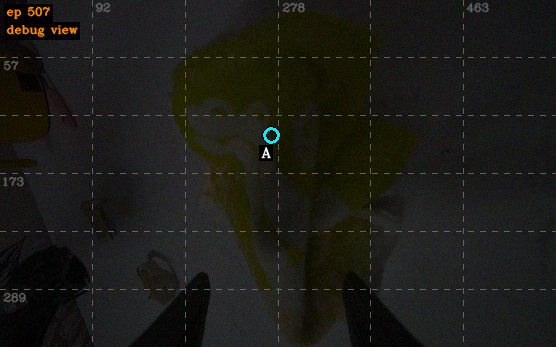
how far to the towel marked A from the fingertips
~6.6 cm.

